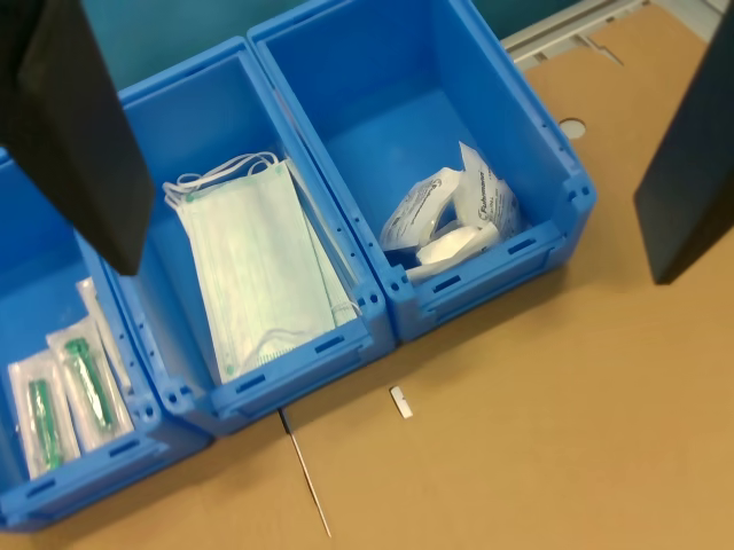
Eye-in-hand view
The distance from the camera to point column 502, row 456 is 48.1 cm.
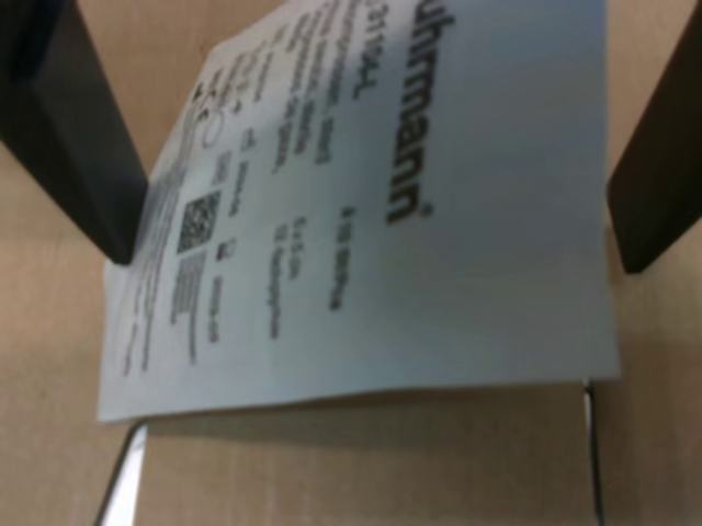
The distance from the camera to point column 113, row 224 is 10.6 cm.
